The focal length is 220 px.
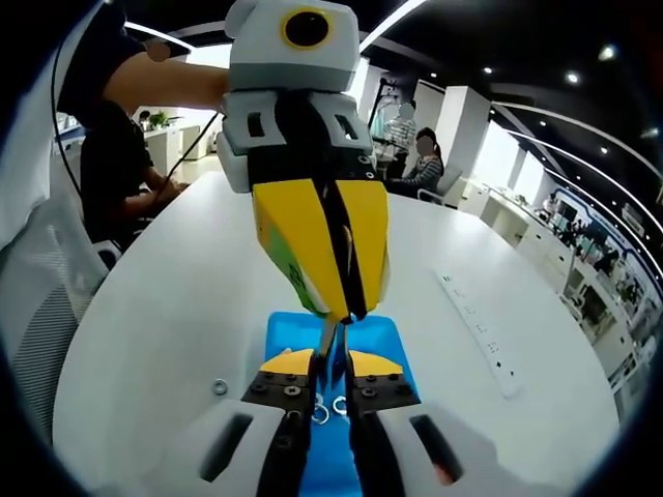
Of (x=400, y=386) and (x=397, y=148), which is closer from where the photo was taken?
(x=400, y=386)

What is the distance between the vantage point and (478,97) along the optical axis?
2.591m

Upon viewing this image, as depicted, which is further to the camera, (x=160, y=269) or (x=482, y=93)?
(x=482, y=93)

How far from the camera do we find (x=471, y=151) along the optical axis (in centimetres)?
325.1

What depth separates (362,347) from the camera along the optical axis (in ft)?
0.731

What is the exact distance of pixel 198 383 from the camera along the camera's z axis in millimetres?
150

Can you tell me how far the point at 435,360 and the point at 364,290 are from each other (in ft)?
0.775

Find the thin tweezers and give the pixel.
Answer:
(329,347)

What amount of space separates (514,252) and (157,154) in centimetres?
368.8

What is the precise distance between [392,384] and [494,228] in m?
3.315

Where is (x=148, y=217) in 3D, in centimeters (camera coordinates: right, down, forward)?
(-68.6, -13.2, 59.5)

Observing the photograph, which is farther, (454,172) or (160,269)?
(454,172)

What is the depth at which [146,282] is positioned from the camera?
0.725 feet

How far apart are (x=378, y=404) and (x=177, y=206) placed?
523 mm

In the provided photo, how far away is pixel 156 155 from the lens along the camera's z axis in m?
2.058

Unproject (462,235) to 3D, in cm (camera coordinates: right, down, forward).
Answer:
(41.4, -5.7, 61.2)

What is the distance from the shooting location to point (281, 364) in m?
0.088

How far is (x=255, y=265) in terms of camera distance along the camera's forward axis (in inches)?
12.16
